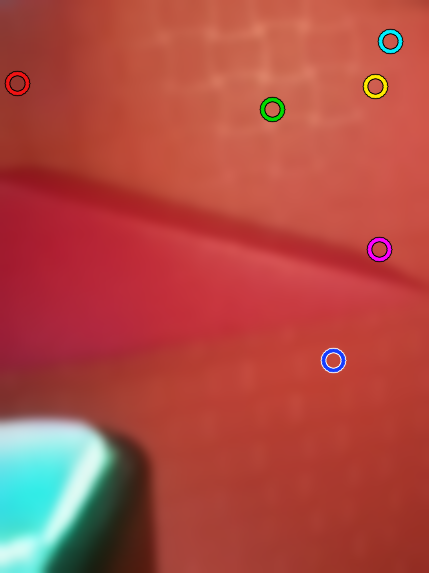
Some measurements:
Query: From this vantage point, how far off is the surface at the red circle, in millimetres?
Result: Around 104 mm.
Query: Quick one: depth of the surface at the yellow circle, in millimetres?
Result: Maybe 110 mm.
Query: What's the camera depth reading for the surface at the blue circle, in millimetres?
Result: 119 mm or so.
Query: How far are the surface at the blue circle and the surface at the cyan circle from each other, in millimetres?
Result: approx 66 mm
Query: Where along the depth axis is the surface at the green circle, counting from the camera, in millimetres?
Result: Roughly 109 mm.
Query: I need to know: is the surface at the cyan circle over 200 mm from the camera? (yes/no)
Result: no
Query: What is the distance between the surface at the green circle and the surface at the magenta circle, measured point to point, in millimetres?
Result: That's roughly 36 mm.
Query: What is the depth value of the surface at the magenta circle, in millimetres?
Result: 116 mm, roughly.
